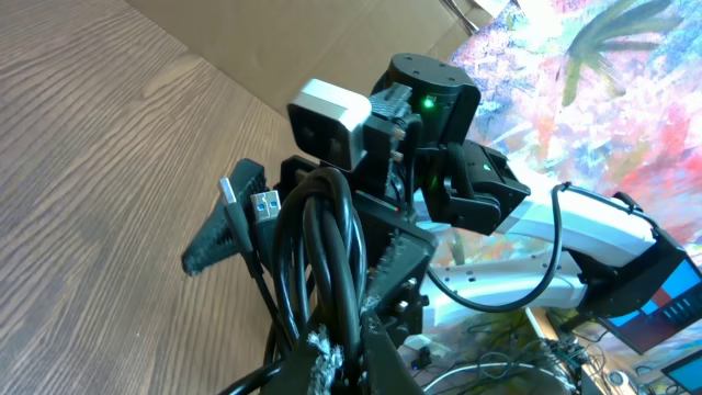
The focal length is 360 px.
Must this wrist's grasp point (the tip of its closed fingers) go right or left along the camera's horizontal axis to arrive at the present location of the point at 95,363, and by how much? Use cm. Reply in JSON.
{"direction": "left", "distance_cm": 22.4}

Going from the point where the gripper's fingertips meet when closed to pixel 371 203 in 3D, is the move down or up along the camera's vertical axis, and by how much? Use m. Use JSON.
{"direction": "up", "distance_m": 0.030}

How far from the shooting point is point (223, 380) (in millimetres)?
377

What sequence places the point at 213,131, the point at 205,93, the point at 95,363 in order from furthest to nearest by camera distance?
the point at 205,93 → the point at 213,131 → the point at 95,363

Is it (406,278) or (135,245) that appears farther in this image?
(135,245)

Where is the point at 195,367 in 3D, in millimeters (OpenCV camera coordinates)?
(-162, 175, 367)

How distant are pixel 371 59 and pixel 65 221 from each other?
633 mm

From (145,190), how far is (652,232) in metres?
0.591

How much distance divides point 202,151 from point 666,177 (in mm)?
1297

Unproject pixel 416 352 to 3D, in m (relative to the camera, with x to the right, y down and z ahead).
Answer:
(0.292, 0.704, 1.616)

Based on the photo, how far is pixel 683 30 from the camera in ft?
2.609

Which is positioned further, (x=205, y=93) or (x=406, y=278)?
(x=205, y=93)

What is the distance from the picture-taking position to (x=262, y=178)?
239 mm

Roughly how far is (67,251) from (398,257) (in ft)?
1.125

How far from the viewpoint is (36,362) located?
0.283 m

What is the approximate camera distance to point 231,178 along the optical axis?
0.762ft

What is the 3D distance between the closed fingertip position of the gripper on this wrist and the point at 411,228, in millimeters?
122

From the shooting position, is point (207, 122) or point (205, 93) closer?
point (207, 122)

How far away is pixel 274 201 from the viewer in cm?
23.6

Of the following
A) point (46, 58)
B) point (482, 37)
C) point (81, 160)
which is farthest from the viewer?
point (482, 37)

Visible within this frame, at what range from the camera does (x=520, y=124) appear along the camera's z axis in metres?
0.933

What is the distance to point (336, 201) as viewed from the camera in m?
0.100

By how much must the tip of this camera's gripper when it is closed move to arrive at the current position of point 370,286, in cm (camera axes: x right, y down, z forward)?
(1.0, 1.3, 9.0)

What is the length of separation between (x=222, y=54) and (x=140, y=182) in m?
0.423

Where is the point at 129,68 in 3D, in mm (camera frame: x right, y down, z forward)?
(-365, -213, 581)

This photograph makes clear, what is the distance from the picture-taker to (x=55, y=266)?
0.333 metres

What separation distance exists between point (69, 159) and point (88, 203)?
63 millimetres
